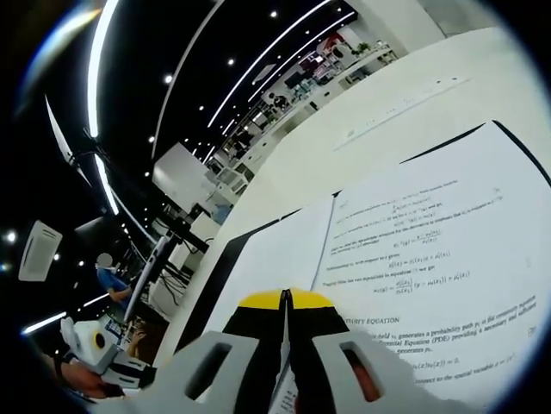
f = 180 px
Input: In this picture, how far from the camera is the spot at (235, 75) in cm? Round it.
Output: about 377 cm
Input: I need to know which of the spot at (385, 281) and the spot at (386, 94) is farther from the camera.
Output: the spot at (386, 94)
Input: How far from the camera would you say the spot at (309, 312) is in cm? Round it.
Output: about 8 cm
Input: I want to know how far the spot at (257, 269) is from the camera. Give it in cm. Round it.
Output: about 23 cm
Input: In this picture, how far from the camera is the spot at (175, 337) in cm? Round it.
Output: about 28 cm
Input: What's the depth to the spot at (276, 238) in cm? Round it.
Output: about 24 cm
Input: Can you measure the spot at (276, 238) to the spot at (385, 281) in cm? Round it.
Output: about 17 cm
